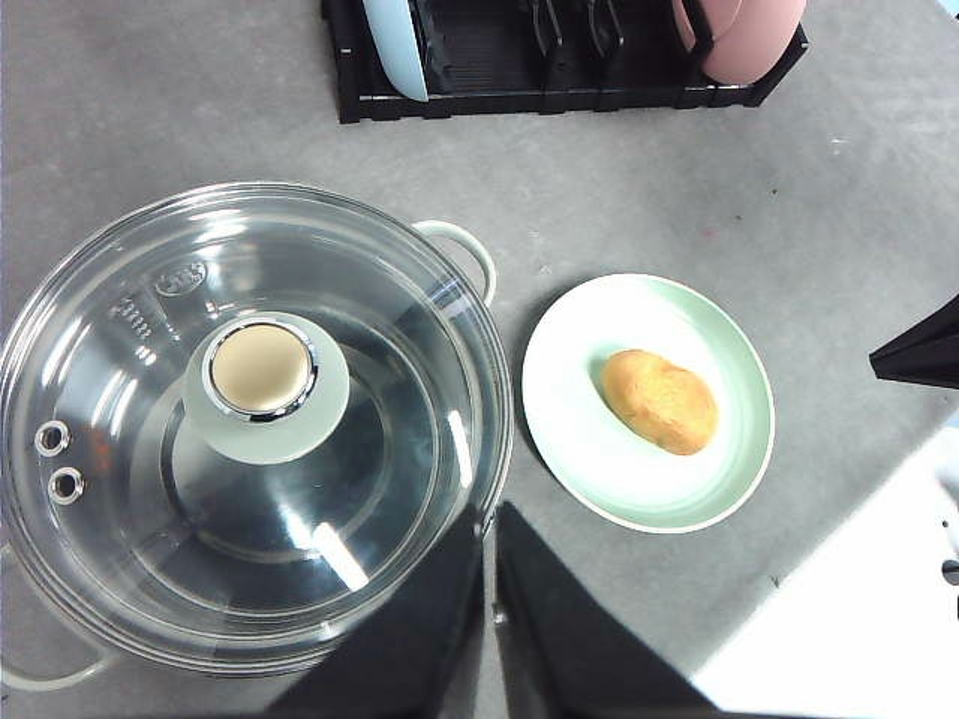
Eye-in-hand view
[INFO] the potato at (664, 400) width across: 2.2 inches
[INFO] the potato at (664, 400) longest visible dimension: 3.6 inches
